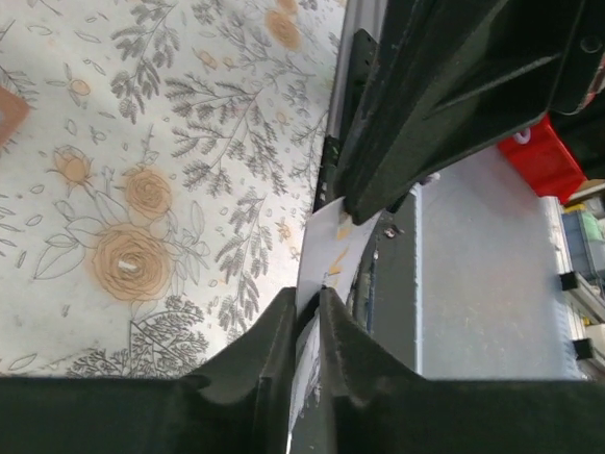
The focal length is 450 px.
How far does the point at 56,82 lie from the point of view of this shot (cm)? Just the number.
23.1
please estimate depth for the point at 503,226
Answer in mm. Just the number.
603
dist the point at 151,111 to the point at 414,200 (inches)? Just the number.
10.6
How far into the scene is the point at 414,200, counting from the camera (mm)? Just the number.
442
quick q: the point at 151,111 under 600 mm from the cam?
Yes.
